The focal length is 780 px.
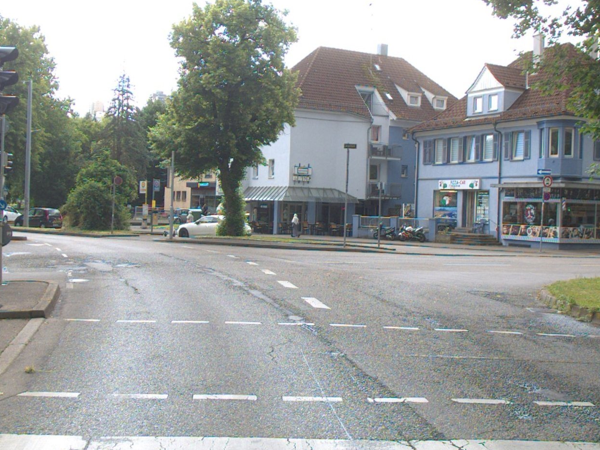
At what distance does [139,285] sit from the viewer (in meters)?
15.1

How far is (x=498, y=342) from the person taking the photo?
939 cm

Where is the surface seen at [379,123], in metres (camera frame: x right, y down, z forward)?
(6.19, -7.44, 60.43)

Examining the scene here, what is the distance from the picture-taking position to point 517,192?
46734 mm

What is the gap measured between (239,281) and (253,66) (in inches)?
755

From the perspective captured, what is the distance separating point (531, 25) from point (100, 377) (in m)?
12.8

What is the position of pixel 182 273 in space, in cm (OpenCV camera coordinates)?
(-267, 105, 1769)

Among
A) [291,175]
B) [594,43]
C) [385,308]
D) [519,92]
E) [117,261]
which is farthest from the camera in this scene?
[291,175]

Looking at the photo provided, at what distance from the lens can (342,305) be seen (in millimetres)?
12630

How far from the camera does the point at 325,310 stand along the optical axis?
38.7ft

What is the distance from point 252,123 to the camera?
121 ft

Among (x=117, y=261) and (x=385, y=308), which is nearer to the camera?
(x=385, y=308)

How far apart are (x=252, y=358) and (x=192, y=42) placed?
29825 millimetres

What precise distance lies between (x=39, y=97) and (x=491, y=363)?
2747 inches

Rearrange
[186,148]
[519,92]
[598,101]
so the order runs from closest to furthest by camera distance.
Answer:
[598,101] → [186,148] → [519,92]

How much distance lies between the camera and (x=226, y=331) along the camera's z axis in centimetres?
944

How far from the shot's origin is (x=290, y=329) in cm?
980

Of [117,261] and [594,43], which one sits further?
[117,261]

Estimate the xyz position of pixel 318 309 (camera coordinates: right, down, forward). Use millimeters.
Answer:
(276, 1211, 11787)

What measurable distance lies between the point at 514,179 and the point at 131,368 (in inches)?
1669

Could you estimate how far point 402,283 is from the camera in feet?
56.8

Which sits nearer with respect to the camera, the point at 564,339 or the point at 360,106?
the point at 564,339

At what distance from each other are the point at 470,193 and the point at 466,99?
705 centimetres
